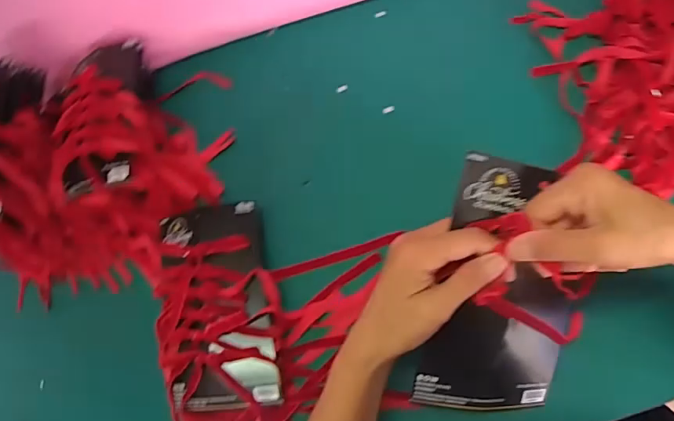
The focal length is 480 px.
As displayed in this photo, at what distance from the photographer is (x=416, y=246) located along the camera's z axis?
1.063 ft

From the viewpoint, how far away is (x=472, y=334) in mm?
377

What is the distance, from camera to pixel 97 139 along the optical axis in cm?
49.8

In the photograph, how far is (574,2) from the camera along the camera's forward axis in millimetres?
470

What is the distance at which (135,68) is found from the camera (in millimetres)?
568

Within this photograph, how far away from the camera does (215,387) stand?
43.2 centimetres

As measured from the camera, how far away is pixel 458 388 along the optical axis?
1.272ft

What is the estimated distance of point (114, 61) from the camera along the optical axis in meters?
0.547
